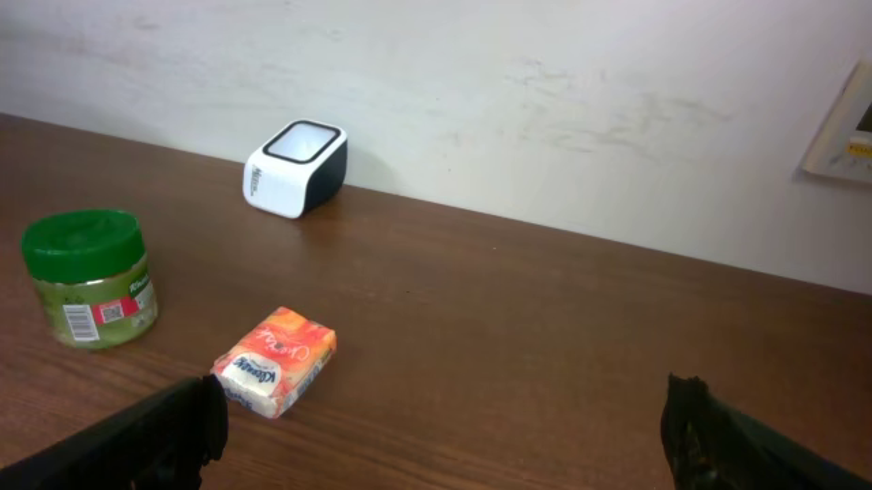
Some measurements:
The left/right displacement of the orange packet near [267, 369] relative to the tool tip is 11.0 cm left.
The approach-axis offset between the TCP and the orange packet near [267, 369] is 15.8 cm.
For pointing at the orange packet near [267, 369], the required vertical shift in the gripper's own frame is down.
